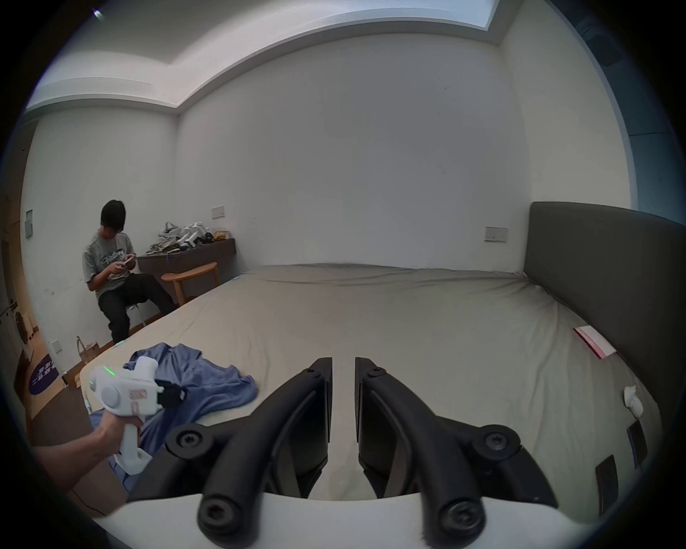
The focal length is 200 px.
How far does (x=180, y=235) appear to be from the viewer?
1.465 metres

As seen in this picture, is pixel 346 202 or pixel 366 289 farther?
pixel 346 202

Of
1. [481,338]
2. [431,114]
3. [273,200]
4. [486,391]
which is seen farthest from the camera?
[273,200]

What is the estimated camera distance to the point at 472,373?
1.319ft

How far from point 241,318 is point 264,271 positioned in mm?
652

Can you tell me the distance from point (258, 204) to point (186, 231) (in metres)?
0.696

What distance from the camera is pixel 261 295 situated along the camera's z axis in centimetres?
97.1

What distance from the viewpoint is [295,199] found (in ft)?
4.368

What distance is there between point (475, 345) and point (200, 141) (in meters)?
2.521

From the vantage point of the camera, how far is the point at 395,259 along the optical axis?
1.276 m

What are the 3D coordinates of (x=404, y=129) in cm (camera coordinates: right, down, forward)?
(37.4, -87.9, 98.8)

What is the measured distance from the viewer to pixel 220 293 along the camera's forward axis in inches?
39.96

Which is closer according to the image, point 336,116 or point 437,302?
point 437,302

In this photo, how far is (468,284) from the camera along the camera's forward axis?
3.005ft

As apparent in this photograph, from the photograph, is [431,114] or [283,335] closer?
[283,335]

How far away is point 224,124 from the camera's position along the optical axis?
1.275 meters

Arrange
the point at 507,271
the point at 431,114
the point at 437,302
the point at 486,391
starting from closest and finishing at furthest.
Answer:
the point at 486,391, the point at 437,302, the point at 431,114, the point at 507,271

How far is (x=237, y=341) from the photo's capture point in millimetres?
599

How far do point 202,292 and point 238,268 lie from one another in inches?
19.25

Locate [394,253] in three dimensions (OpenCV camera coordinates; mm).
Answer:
(326, -137, 1266)

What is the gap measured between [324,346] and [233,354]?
28.8 cm

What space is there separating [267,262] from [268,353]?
44.87 inches

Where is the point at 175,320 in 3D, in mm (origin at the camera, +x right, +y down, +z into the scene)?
(-783, 211, 722)
